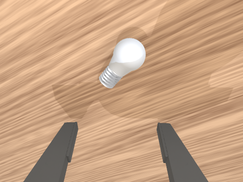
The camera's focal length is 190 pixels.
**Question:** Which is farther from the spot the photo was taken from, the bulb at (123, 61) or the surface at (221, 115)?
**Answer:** surface at (221, 115)

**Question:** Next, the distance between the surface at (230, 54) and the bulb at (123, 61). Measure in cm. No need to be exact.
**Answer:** 7

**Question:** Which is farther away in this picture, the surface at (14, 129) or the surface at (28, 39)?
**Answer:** surface at (14, 129)

